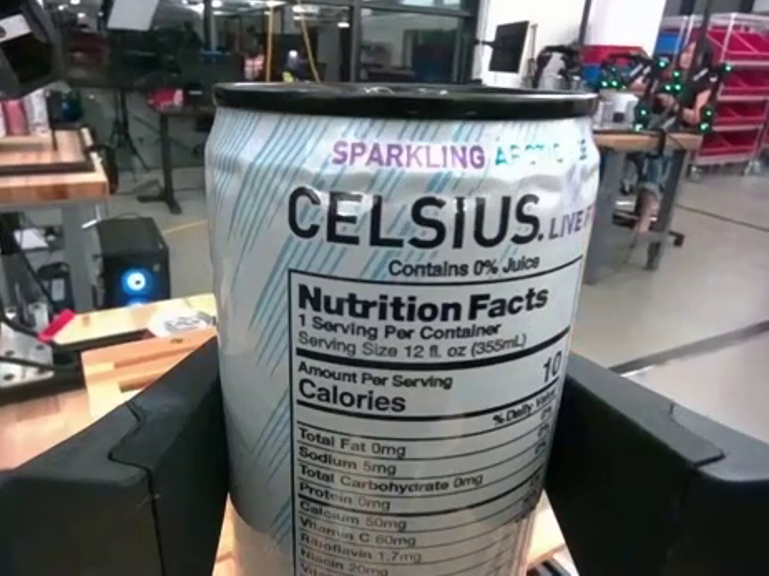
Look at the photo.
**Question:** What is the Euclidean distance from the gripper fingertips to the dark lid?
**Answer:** Approximately 2.4 inches

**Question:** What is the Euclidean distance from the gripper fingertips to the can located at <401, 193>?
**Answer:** Approximately 2.2 inches

